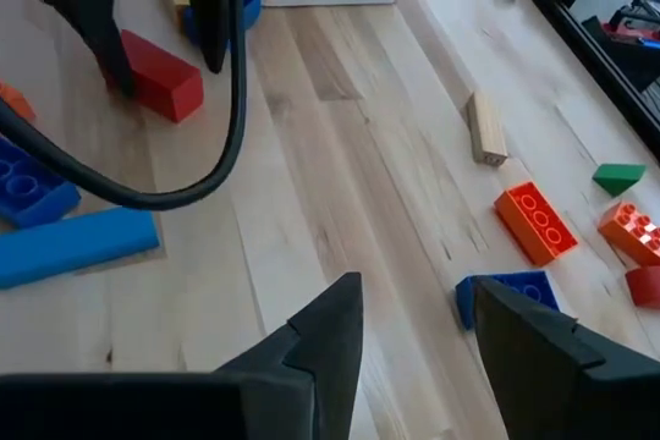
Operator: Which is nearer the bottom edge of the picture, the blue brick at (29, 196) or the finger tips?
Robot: the finger tips
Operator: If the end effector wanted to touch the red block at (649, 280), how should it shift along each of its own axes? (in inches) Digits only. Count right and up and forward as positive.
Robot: [8.0, -3.9, 7.3]
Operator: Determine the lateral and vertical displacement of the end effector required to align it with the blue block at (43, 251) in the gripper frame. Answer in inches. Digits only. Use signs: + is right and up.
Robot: [-7.4, -1.1]
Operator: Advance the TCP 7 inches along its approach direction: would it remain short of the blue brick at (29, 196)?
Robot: no
